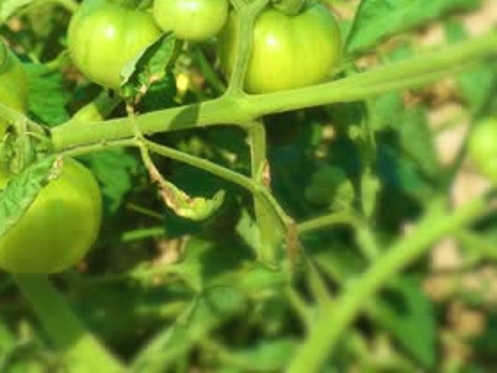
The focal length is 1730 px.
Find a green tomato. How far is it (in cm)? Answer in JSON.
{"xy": [40, 223], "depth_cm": 70.1}
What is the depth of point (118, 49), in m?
0.700
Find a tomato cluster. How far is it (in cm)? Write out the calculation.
Location: (207, 20)
Endpoints: (75, 13), (339, 31)
Apparent size = sqrt((339 - 75)^2 + (31 - 13)^2) = 265 px
Actual size: about 10.7 cm
Distance from the camera = focal length * actual size / apparent size = 1730 * 10.7 / 265 = 69.9 cm
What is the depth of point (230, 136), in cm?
83.8
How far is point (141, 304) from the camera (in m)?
0.998
